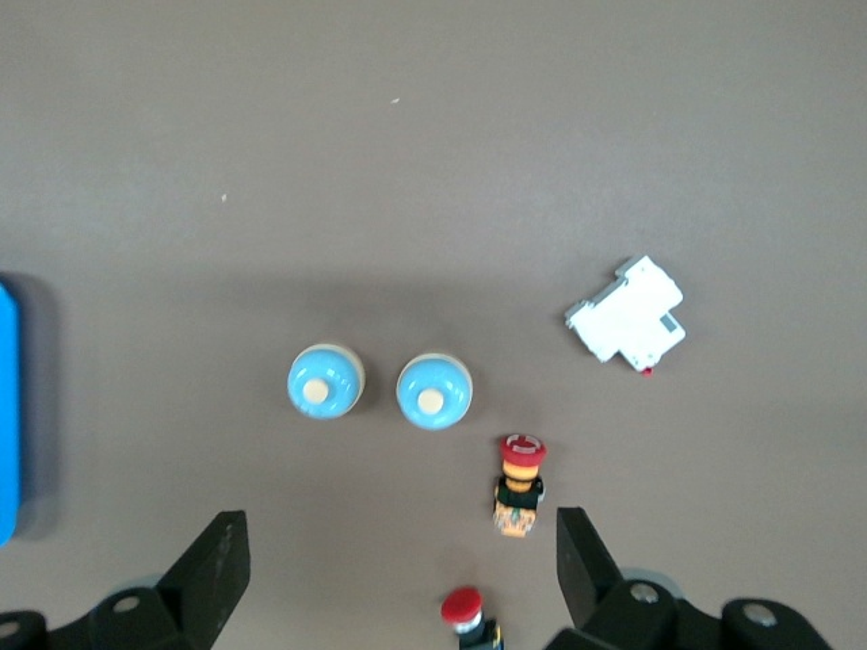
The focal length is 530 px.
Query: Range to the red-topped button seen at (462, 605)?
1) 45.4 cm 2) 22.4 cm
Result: 1
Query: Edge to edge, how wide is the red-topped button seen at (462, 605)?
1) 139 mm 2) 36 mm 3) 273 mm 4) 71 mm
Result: 2
